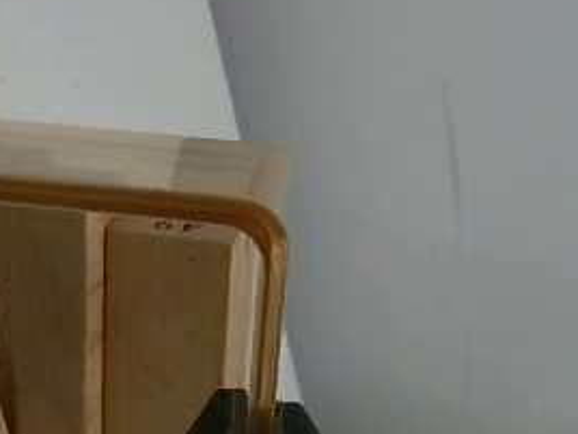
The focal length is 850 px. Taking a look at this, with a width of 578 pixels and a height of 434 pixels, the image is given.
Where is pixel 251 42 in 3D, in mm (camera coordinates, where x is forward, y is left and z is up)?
(613, 27, 123)

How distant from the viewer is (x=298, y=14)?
59.4 cm

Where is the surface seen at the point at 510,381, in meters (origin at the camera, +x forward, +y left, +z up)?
(0.835, -0.219, -0.163)

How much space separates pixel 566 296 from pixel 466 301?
0.281 feet

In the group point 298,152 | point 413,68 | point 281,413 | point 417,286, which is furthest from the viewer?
point 417,286

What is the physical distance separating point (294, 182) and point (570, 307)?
0.276 meters

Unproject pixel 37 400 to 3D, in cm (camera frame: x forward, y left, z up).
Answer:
(15.5, 4.7, -3.4)

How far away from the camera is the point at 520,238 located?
2.331 ft

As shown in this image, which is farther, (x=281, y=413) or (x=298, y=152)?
(x=298, y=152)

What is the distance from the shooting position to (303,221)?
724 mm

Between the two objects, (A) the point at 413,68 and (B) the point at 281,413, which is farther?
(A) the point at 413,68

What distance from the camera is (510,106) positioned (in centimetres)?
62.7

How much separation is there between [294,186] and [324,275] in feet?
0.347

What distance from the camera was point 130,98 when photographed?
1.308 ft

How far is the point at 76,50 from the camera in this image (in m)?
0.343

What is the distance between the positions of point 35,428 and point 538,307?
0.664 meters

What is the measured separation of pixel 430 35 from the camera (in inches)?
23.46

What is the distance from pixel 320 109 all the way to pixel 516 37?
0.485ft

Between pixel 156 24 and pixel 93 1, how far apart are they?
0.254 feet

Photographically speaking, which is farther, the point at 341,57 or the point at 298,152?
the point at 298,152

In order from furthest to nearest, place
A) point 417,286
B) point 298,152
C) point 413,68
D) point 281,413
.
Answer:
point 417,286, point 298,152, point 413,68, point 281,413

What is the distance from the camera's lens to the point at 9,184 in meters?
0.128

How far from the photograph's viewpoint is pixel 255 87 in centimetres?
63.7
